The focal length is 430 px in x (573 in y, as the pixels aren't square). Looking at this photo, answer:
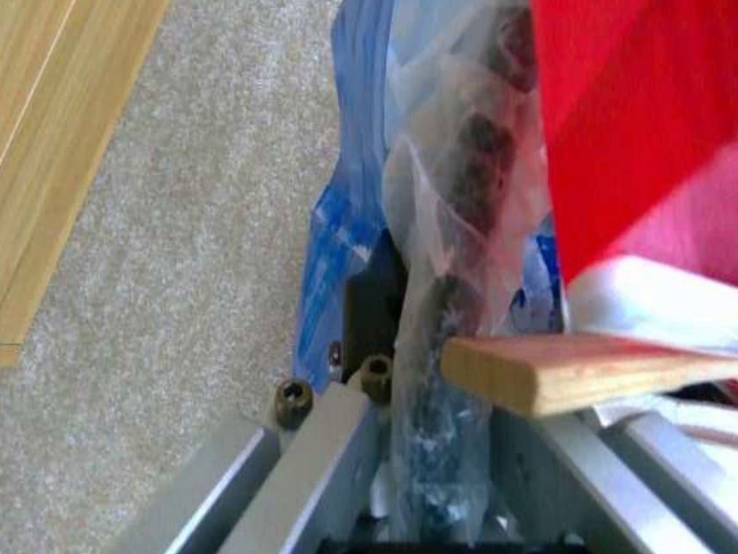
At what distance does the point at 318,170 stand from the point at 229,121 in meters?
0.094

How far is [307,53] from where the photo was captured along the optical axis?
410 mm

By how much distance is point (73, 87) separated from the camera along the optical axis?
341mm

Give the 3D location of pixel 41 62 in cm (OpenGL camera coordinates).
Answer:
(-24.9, 12.2, -30.9)

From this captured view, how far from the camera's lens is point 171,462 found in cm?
37.2

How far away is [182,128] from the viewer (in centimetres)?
40.2

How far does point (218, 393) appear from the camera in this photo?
37.9 centimetres

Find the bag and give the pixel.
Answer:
[436, 240]

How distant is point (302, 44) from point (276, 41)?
0.083 ft

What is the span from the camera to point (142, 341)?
15.06 inches

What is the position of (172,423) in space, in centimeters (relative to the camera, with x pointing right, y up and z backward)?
(-17.7, -9.9, -37.6)

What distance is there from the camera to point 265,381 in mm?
380

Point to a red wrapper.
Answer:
[637, 82]

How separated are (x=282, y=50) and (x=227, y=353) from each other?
225 millimetres

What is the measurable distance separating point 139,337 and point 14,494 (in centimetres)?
14.9

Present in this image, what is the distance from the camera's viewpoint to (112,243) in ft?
1.282
